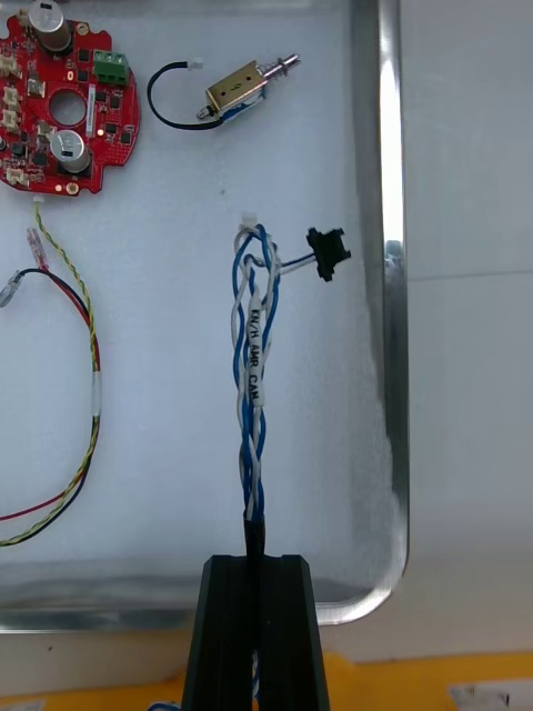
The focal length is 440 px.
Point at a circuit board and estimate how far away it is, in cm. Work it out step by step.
Pixel: (28, 80)
Edge pixels: (69, 20), (69, 196)
Apparent span = 196 - 20 = 176 px
Physical span: about 9.1 cm
Depth = focal length * physical span / apparent span = 440 * 9.1 / 176 = 22.8 cm
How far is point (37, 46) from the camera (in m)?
0.223
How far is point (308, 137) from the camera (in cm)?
23.7
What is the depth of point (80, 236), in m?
0.236
